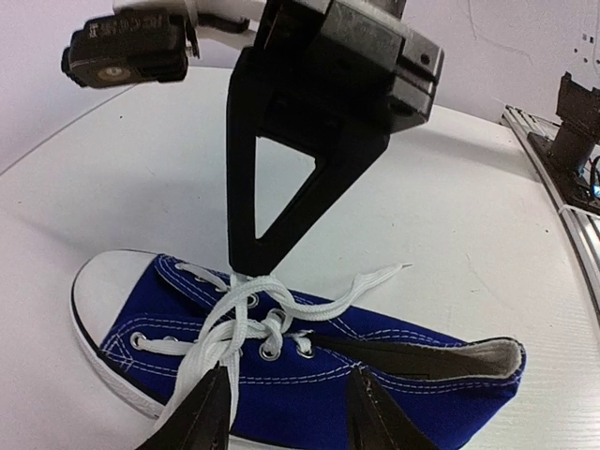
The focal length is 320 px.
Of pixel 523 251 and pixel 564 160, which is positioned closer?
pixel 523 251

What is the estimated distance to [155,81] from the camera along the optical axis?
0.412 ft

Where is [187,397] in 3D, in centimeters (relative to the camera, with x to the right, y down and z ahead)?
(-2.7, 4.7, 7.1)

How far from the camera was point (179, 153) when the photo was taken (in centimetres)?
34.3

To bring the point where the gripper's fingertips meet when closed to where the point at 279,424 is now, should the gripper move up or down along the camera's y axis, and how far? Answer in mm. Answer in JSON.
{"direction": "down", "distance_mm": 40}

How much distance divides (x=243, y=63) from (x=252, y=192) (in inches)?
1.93

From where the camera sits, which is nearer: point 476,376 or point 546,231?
point 476,376

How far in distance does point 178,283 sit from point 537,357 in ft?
0.820

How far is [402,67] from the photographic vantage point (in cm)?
9.2

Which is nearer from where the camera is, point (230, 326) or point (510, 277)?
point (230, 326)

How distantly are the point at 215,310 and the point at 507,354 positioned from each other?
0.128 m

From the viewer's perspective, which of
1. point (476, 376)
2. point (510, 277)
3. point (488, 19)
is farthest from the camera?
point (488, 19)

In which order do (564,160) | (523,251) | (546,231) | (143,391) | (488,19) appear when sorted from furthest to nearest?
(488,19) > (564,160) > (546,231) > (523,251) > (143,391)

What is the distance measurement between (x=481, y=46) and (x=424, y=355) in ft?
1.831

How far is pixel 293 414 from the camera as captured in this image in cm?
12.5

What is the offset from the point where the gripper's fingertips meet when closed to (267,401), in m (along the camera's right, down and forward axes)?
(-0.011, 0.032, 0.036)

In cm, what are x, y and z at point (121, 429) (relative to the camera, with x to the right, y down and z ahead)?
(-9.6, 11.8, 13.5)

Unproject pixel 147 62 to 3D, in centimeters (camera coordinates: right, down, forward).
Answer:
(-5.6, -6.1, 10.6)

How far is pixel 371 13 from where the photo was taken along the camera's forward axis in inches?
3.36

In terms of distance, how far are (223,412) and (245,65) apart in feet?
0.381

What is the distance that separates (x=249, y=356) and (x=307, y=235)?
0.445ft

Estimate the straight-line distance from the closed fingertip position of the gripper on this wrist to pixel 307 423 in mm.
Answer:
49

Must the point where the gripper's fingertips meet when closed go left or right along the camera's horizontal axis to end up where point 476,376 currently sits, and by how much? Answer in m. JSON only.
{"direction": "right", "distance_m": 0.079}

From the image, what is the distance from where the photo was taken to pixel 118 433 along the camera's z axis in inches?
5.22

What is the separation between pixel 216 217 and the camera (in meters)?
0.268

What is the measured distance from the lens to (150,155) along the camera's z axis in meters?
0.340

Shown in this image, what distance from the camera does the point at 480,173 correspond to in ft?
1.145
